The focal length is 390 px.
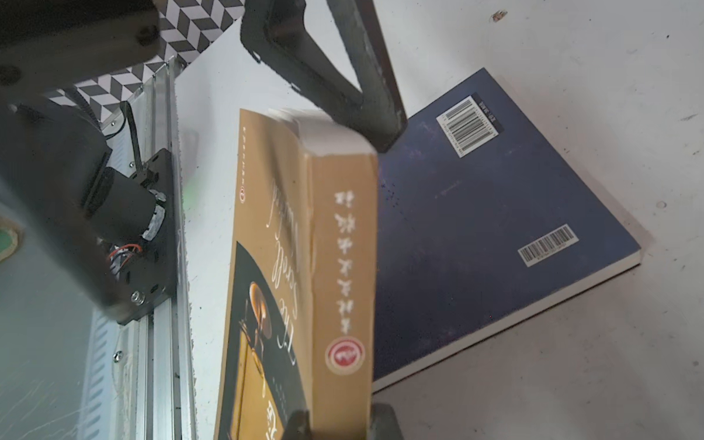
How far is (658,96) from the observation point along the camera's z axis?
0.732 feet

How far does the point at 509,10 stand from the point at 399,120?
0.777 ft

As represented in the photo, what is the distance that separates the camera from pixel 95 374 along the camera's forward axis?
13.02 inches

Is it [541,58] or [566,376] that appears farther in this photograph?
[541,58]

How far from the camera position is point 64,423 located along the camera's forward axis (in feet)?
1.055

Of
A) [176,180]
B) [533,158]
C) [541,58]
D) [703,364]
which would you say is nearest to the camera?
[703,364]

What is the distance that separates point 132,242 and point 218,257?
0.106 m

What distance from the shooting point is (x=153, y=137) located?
476 mm

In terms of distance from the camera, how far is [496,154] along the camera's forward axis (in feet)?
0.796

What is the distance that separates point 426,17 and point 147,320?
34.6 cm

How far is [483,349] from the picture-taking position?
0.678 feet

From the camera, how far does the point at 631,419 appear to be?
0.563ft

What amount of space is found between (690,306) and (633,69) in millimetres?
127

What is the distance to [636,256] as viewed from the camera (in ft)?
0.628

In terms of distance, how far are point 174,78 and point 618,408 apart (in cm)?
57.9

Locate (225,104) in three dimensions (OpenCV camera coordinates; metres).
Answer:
(-0.147, -0.124, 0.435)

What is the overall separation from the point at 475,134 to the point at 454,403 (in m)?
0.148

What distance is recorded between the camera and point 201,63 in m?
0.515

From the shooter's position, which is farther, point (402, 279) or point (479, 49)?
point (479, 49)

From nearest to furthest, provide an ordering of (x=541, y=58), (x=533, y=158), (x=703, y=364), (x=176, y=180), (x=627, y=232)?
1. (x=703, y=364)
2. (x=627, y=232)
3. (x=533, y=158)
4. (x=541, y=58)
5. (x=176, y=180)

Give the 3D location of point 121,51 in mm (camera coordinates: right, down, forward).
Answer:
(-73, -50, 115)

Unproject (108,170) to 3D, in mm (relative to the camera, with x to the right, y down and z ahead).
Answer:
(-219, -41, 326)

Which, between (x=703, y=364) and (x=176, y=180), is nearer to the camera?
(x=703, y=364)
